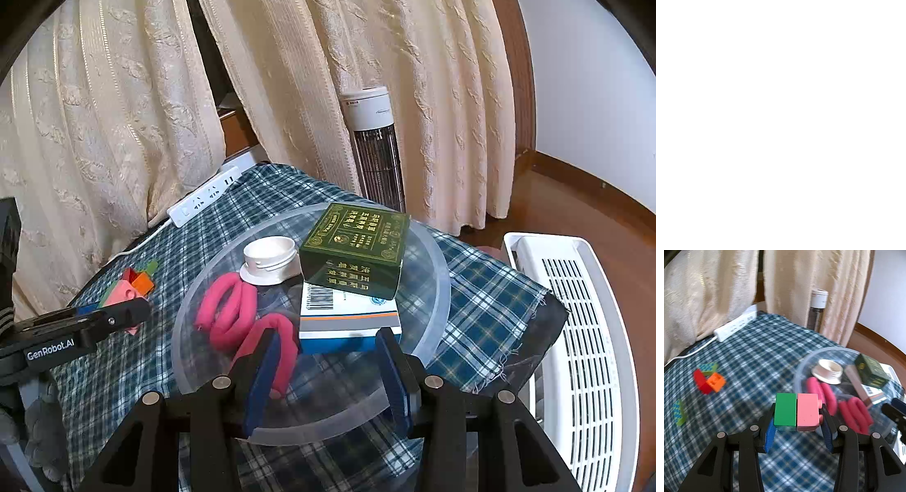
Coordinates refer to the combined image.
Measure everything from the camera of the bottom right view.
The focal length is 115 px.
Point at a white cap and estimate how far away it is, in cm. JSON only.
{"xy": [828, 371], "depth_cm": 20.8}
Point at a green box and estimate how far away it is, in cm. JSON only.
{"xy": [872, 371], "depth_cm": 18.1}
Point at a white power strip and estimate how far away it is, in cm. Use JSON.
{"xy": [734, 327], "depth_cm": 33.6}
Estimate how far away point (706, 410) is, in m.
0.169
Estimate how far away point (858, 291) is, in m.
0.858
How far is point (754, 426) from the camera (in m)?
0.078
